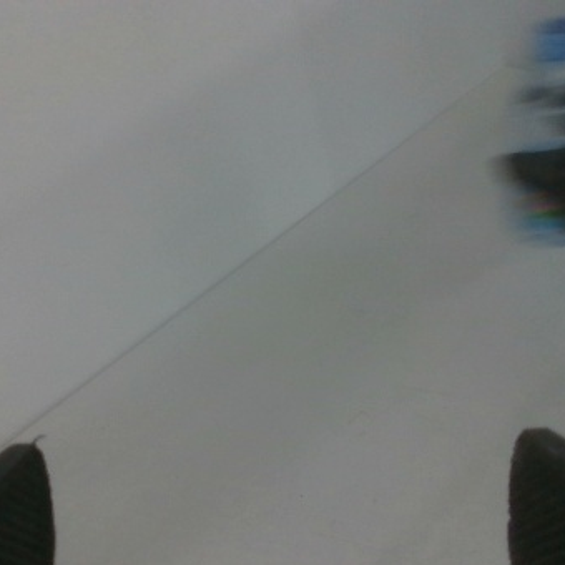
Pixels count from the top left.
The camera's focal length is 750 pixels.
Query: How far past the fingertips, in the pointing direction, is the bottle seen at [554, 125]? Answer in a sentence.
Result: That'd be 38.5 cm.
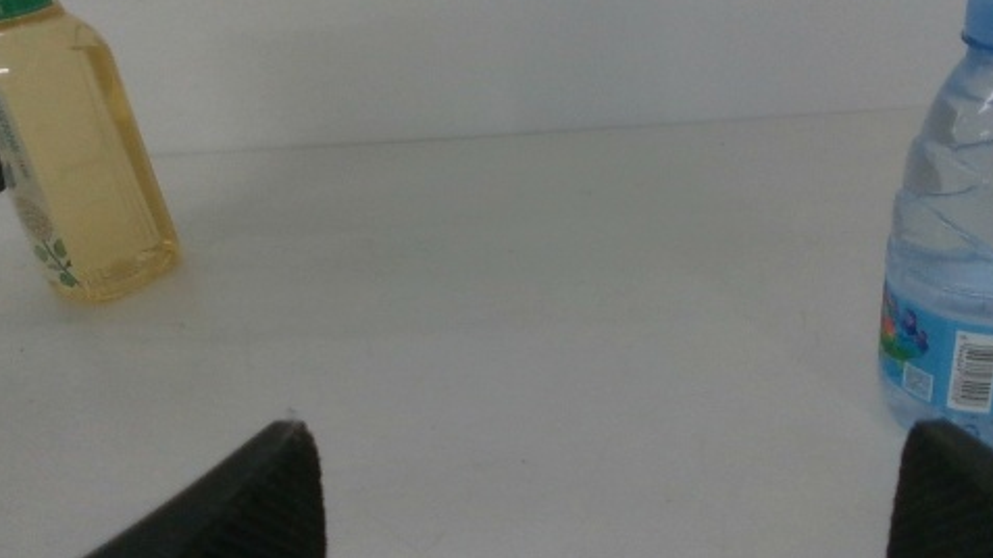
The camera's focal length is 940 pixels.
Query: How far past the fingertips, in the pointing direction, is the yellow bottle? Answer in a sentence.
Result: That'd be 34.3 cm.
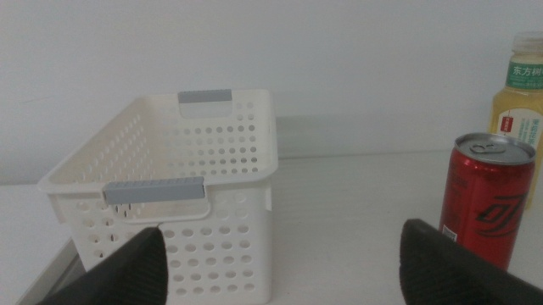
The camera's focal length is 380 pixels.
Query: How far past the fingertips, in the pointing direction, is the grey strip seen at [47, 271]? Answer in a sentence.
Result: That'd be 23.6 cm.
